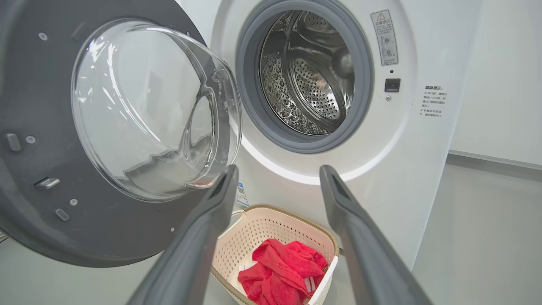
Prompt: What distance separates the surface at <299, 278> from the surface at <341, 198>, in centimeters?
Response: 41.3 cm.

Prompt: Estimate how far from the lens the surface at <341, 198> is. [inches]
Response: 3.3 in.

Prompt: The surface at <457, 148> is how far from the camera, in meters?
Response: 0.860 m.

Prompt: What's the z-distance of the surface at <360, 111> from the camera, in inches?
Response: 15.2 in.

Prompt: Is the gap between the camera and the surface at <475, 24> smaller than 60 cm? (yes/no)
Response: Yes.

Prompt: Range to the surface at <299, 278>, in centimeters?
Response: 41.8 cm.

